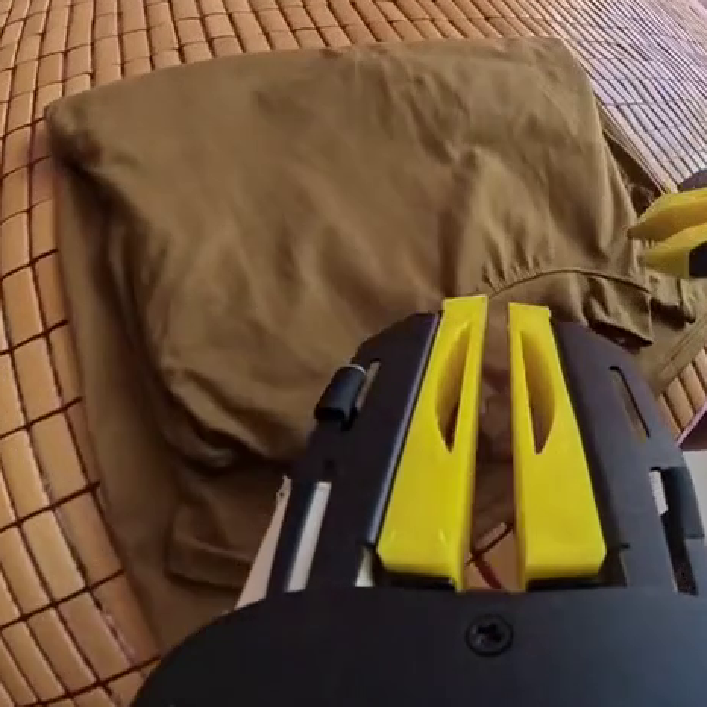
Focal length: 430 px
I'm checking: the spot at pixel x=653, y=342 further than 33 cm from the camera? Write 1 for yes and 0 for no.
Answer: 0
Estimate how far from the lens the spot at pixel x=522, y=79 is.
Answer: Depth: 28 cm.
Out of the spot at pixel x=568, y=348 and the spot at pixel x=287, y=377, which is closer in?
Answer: The closer one is the spot at pixel x=568, y=348.
